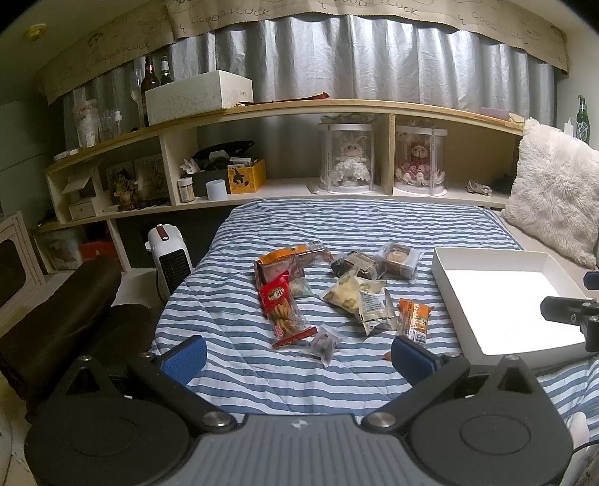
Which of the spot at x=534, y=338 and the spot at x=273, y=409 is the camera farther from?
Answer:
the spot at x=534, y=338
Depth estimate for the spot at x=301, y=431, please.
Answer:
I'd estimate 5.7 cm.
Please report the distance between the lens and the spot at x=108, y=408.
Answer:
I'd say 5.4 cm.
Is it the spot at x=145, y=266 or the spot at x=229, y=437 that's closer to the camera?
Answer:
The closer one is the spot at x=229, y=437.
